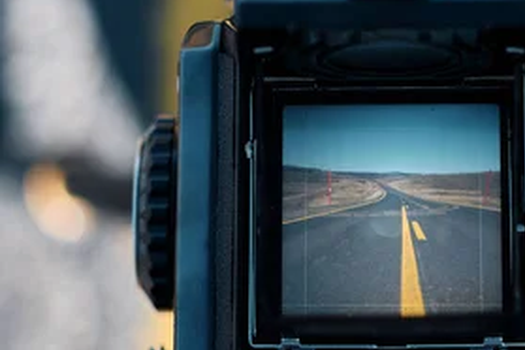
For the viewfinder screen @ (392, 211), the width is 2.1 inches.
